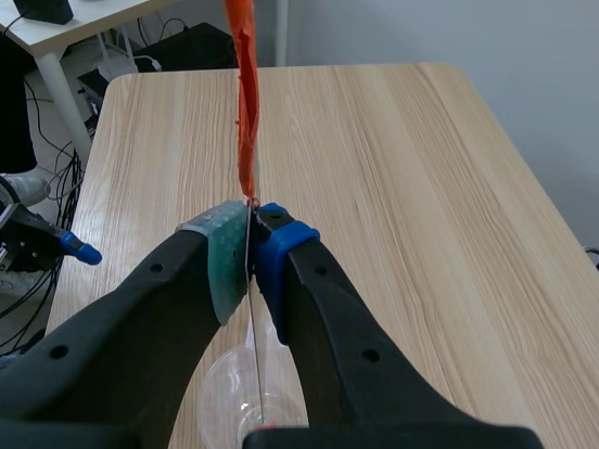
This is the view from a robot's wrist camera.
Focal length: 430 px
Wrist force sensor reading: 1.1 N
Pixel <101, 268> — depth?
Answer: 46.5 cm.
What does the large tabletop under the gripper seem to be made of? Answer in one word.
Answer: Wood
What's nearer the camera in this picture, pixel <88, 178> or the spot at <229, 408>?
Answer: The spot at <229, 408>.
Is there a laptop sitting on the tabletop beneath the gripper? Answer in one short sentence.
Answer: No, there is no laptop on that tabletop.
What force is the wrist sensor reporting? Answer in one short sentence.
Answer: The wrist force sensor is reporting 1.1 N.
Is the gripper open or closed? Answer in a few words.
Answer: Closed, fingertips together
